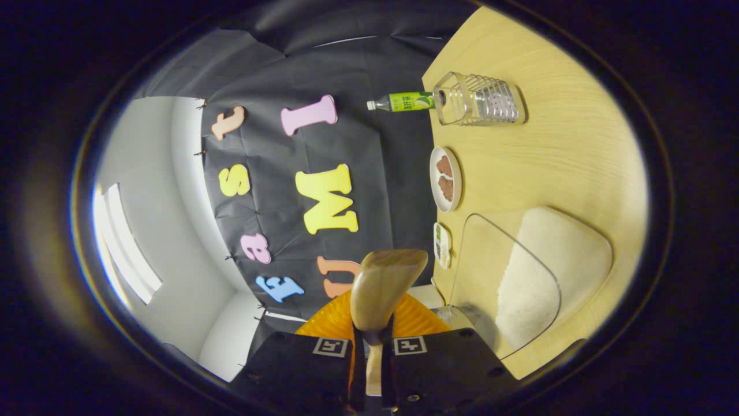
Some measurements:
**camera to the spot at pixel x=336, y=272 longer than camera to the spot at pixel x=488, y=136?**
Yes

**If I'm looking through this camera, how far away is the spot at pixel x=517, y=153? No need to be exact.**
About 216 millimetres

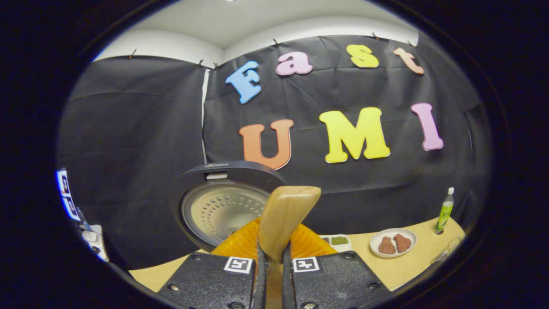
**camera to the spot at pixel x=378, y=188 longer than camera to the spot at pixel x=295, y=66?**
No

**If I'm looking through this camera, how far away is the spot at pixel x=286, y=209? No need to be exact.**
About 82 millimetres

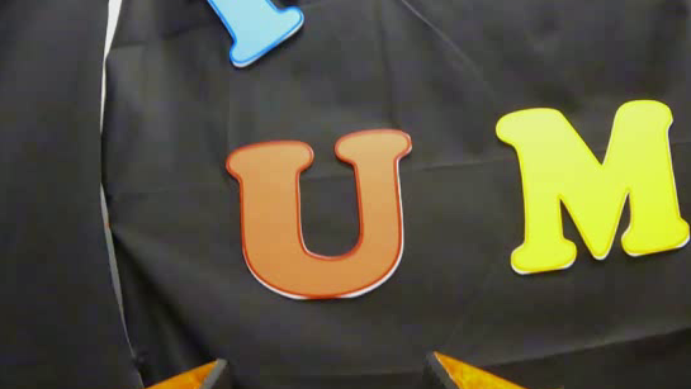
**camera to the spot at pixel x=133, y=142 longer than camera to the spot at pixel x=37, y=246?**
Yes

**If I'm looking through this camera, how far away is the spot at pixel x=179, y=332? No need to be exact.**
About 623 millimetres

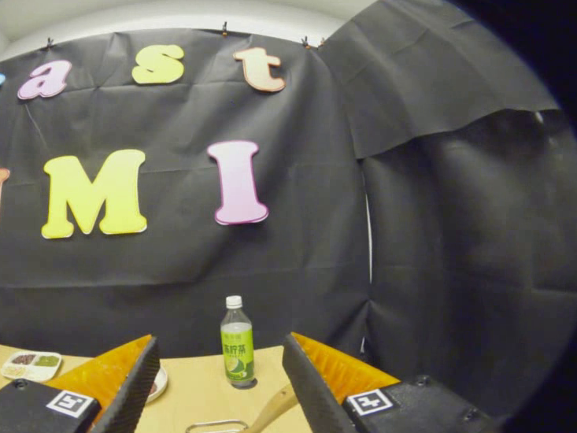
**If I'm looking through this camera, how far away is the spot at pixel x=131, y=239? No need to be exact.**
About 622 millimetres

